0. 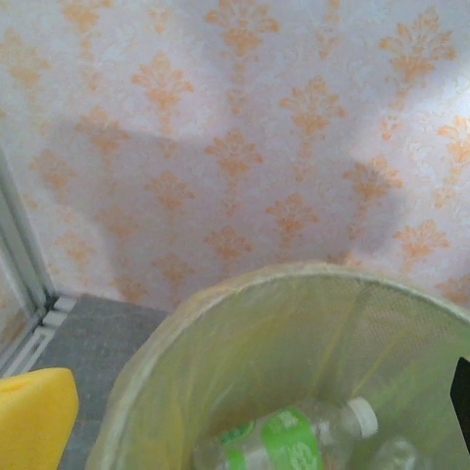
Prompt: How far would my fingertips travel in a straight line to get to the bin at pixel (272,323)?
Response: Distance is 20.7cm.

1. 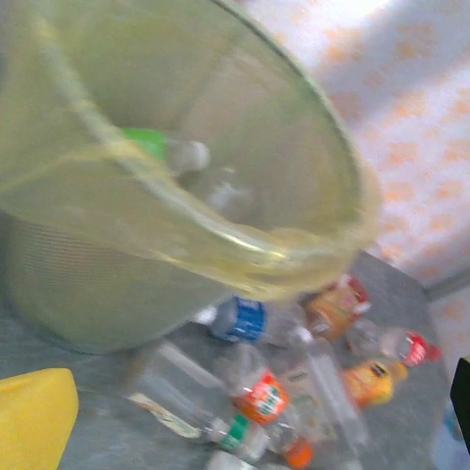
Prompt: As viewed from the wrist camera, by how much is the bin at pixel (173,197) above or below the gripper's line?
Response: 0.9cm up in the tool frame.

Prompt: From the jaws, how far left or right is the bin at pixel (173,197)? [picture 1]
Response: Roughly 4.2cm to the left for the bin at pixel (173,197).

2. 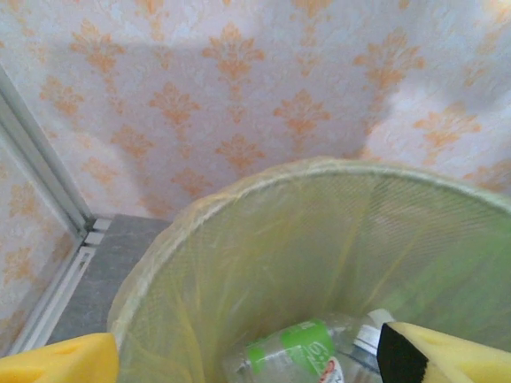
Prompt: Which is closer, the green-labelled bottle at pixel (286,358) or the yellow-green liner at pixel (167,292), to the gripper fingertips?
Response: The yellow-green liner is the closer one.

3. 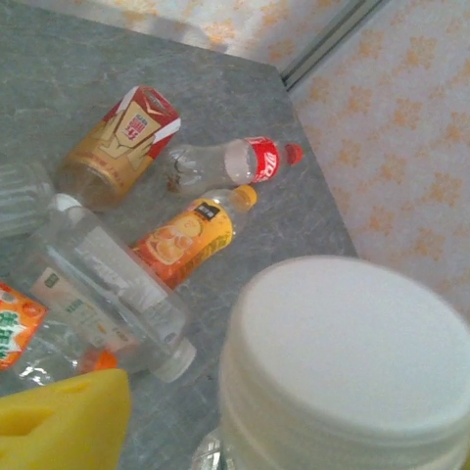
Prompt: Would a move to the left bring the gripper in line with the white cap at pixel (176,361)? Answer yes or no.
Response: Yes

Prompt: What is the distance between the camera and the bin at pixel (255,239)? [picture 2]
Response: That's 24.7cm.

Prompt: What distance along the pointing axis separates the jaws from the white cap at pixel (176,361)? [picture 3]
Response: I'd say 18.0cm.

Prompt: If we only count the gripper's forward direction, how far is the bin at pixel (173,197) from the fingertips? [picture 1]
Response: About 10.2cm along the axis.

